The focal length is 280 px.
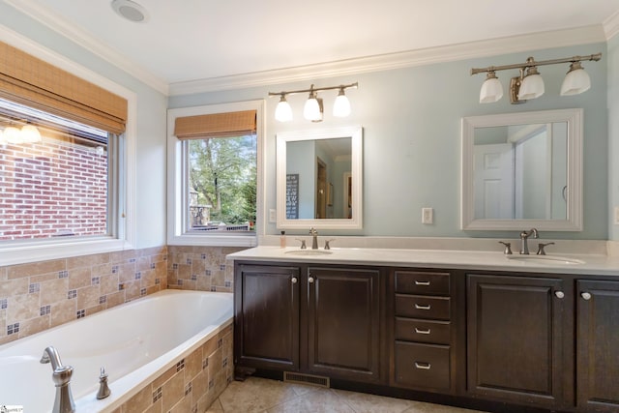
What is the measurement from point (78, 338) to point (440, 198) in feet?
8.64

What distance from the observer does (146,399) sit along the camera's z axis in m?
1.24

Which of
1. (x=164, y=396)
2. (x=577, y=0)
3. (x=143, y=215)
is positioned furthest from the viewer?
(x=143, y=215)

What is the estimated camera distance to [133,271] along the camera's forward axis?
2328mm

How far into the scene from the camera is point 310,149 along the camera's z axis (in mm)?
2404

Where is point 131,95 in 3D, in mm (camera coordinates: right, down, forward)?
(-1455, -907, 2307)

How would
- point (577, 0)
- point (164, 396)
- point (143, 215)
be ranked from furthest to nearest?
point (143, 215) → point (577, 0) → point (164, 396)

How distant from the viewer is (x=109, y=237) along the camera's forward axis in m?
2.21

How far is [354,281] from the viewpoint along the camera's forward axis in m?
1.77

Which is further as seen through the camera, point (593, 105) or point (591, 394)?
point (593, 105)

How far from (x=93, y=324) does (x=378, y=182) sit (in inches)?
89.0

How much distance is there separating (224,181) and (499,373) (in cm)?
247

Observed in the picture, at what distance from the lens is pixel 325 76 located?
2.35 meters

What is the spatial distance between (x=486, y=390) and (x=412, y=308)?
0.57 m

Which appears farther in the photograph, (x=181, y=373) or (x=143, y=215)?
(x=143, y=215)

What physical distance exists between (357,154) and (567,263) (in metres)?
1.50

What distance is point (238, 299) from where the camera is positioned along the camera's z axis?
6.41 ft

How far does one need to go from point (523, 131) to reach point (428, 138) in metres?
0.62

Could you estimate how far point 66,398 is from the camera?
1.00 meters

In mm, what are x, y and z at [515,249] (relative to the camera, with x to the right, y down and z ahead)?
(1443, 297, 1978)

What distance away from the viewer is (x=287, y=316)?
1.87 metres

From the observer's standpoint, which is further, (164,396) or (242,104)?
(242,104)

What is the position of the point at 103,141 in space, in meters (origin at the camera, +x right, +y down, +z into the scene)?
(-1.61, -0.50, 2.20)
